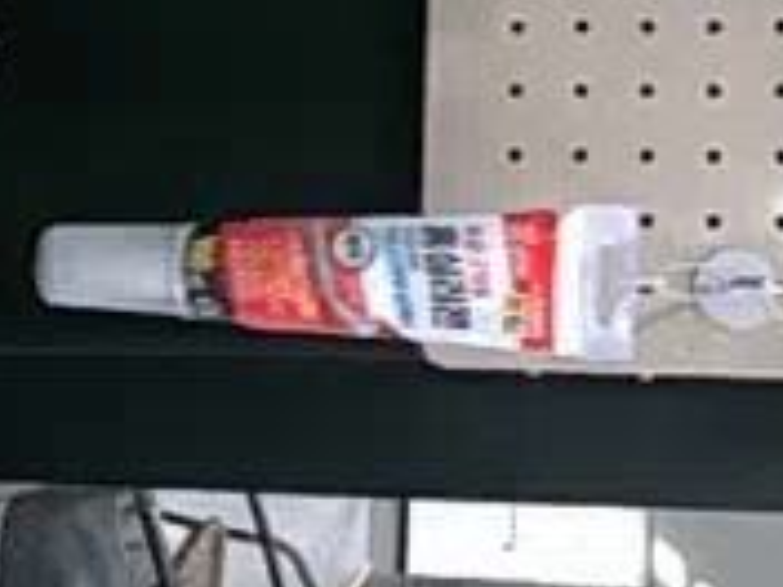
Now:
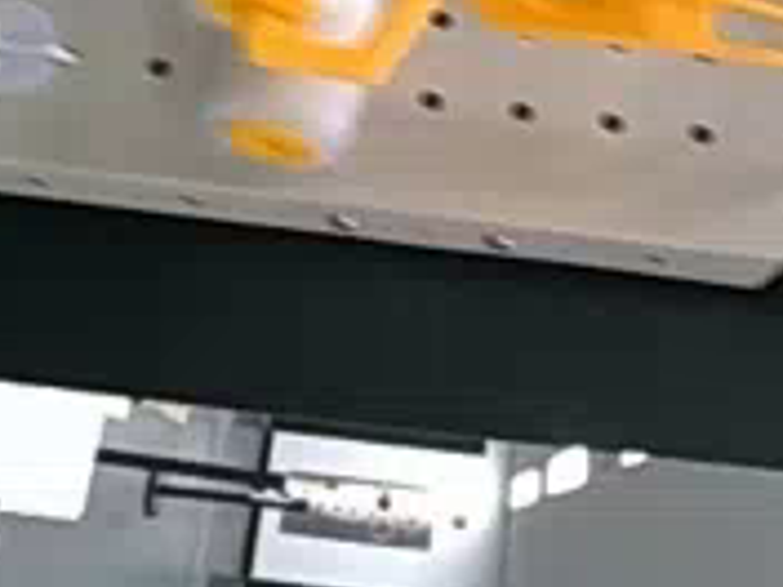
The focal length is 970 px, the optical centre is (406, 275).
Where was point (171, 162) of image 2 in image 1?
out of view
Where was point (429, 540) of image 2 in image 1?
hidden
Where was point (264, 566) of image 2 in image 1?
hidden
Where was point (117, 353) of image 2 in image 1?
out of view
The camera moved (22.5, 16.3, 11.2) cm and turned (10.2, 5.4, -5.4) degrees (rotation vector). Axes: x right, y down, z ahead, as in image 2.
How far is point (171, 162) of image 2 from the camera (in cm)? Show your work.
In image 1: out of view, so can't triangulate
Depth by eye ≈ 30.1 cm
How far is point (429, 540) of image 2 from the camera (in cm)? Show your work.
In image 1: hidden, so can't triangulate
Depth by eye ≈ 430.2 cm
